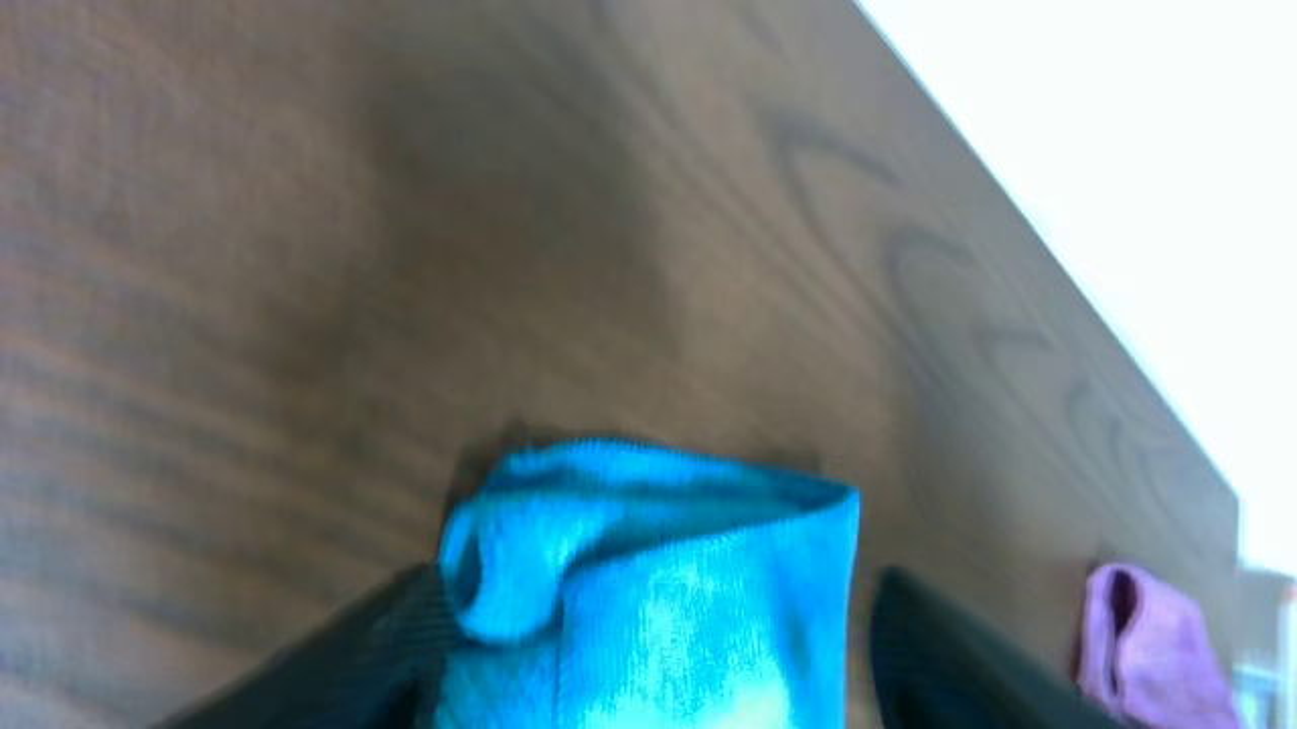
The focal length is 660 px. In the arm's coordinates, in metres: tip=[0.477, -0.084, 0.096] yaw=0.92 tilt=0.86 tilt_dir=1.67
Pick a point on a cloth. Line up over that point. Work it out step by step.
Cloth: pixel (645, 563)
Going straight down, the gripper lands at: (393, 515)
Error right in the image ≈ 0.057 m
Error up in the image ≈ -0.013 m
Image right, in the arm's axes = (cos(yaw), sin(yaw)) = (cos(0.92), sin(0.92)) = (0.606, 0.796)
Image up, in the arm's axes = (-sin(yaw), cos(yaw)) = (-0.796, 0.606)
Move = error right × image right + error up × image up = 0.057 × (0.606, 0.796) + (-0.013) × (-0.796, 0.606) = (0.045, 0.037) m
New position = tip + move = (0.477, -0.084) + (0.045, 0.037) = (0.522, -0.047) m
Length of the move = √(0.045² + 0.037²) = 0.058 m
Lined up before the move (within 0.02 m)? 0.058 ≥ 0.02, so no
